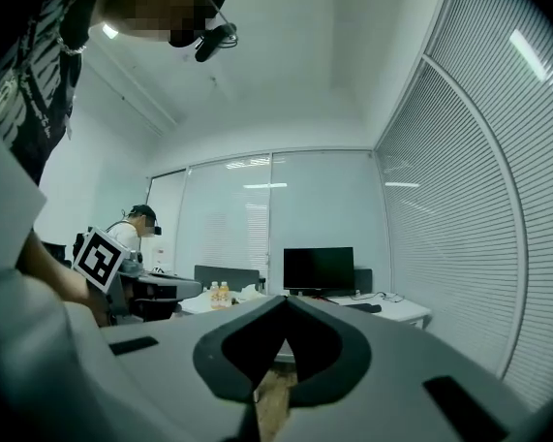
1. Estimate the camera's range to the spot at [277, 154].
1.75 m from the camera.
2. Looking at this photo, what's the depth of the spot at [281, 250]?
It's about 1.47 m away.
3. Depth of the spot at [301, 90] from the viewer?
It's about 1.94 m away.
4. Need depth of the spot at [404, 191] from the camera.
It's about 1.02 m away.
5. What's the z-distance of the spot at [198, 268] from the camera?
Roughly 1.56 m from the viewpoint.
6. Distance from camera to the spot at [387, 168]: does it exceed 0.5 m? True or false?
true
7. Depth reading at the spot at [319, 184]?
1.56 m, roughly.
